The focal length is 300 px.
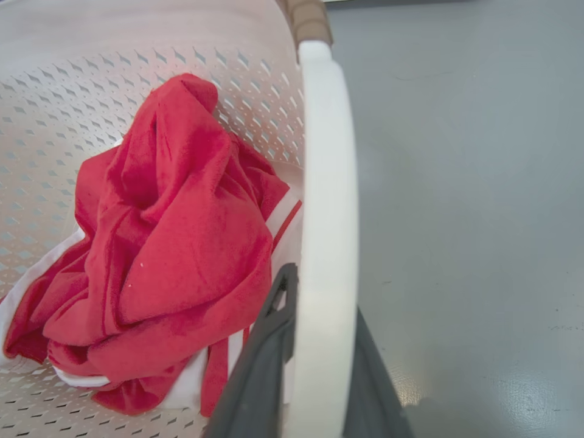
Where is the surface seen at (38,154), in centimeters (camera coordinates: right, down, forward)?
(-21.7, -5.5, 26.2)

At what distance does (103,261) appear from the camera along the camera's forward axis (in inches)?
6.32

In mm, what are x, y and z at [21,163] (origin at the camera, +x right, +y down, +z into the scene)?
(-229, -47, 258)

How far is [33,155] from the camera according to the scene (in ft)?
0.855

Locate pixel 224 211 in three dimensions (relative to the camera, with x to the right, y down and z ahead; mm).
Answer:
(-36, -4, 161)

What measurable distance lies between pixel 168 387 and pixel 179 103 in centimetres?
17.1

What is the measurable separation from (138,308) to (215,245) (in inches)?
2.04

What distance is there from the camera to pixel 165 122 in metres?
0.170

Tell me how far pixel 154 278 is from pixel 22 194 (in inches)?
8.02

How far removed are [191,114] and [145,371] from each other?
0.147 meters

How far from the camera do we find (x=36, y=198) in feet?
0.877

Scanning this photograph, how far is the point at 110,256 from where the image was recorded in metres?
0.163

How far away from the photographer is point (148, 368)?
0.163 meters

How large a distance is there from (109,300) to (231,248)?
69 mm

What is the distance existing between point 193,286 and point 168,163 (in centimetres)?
6.9

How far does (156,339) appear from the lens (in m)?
0.161

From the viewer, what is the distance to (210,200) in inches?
6.18

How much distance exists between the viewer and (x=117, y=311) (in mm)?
159
